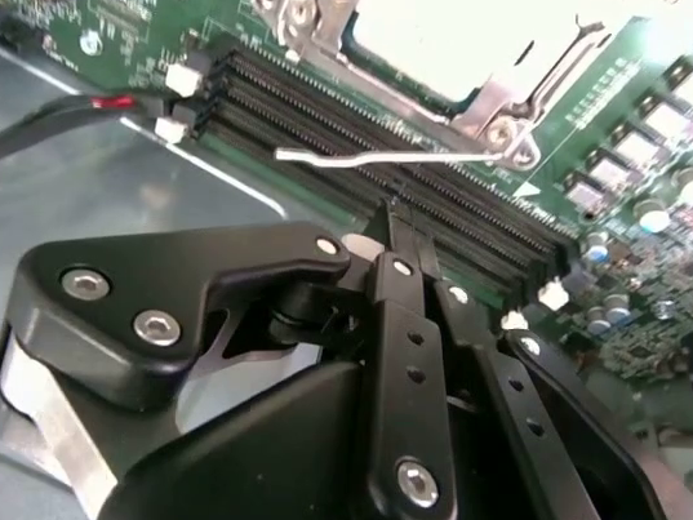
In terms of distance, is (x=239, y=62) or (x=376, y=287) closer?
(x=376, y=287)

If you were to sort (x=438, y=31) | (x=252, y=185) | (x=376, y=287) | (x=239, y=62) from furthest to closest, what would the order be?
(x=252, y=185) > (x=239, y=62) > (x=438, y=31) > (x=376, y=287)

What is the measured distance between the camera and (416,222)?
0.513 feet

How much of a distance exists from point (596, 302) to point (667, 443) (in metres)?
0.054

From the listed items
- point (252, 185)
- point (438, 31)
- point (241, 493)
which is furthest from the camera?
point (252, 185)

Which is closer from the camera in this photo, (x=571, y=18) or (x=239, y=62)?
(x=571, y=18)

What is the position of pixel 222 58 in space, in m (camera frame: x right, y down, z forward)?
(-0.038, -0.062, 0.157)

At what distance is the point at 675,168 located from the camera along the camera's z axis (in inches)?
6.02

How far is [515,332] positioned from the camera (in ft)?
0.403

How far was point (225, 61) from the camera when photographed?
16.0 centimetres

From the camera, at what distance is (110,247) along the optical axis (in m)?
0.083

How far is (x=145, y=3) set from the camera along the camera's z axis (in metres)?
0.164

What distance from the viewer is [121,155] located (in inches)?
7.11

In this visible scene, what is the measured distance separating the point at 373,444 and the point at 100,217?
133 millimetres

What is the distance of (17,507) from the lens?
11.0cm

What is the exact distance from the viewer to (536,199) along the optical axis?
0.173 meters

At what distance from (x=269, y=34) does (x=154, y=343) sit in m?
0.121

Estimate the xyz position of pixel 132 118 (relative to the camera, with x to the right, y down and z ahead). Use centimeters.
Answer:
(-7.9, -5.2, 18.9)

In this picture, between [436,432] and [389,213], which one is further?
[389,213]

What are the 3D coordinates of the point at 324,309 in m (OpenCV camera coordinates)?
(-0.005, 0.011, 0.112)

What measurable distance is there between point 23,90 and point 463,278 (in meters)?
0.176

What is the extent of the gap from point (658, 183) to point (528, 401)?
0.348 feet

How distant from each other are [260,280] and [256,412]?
0.032 meters
